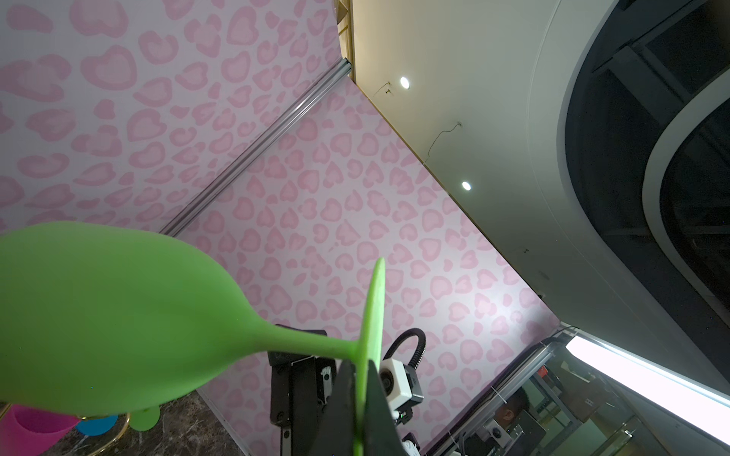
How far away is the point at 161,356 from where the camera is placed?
0.101m

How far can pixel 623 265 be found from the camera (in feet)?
6.560

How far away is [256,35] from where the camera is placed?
1.761 feet

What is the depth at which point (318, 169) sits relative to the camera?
2.718 feet

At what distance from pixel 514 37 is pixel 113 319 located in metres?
2.082

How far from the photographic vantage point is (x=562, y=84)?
1.484 m

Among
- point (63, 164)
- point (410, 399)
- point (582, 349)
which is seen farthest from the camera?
point (582, 349)

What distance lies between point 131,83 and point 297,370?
516 mm

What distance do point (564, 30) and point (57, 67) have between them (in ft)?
6.281

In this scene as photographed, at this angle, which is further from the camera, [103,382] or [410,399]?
[410,399]

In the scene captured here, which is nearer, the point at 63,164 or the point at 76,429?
the point at 63,164

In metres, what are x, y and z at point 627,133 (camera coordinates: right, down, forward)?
(1.866, -0.607, 1.741)

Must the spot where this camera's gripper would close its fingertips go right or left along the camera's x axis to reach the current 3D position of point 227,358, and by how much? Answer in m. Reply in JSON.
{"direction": "left", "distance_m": 0.056}

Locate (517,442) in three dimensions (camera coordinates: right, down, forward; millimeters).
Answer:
(436, 536, 681)

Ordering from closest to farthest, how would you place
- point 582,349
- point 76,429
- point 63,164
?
1. point 63,164
2. point 76,429
3. point 582,349

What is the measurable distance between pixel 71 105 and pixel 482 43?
209.8 cm

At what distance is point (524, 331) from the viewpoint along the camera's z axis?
794mm

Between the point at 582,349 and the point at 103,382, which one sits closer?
the point at 103,382

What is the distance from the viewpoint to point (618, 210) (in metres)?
1.984

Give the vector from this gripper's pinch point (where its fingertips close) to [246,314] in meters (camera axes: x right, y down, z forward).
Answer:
(-0.049, -0.014, 0.024)

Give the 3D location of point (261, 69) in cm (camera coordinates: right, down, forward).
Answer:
(-22.5, -35.5, 61.1)

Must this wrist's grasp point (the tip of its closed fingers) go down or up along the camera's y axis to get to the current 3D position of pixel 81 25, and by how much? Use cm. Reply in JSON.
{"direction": "up", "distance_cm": 30.3}

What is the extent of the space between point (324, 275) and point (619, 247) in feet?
8.133

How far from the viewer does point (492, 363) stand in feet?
2.612

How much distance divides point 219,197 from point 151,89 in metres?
0.398

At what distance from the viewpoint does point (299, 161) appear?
828 mm

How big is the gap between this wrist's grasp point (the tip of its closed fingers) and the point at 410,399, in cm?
17.4
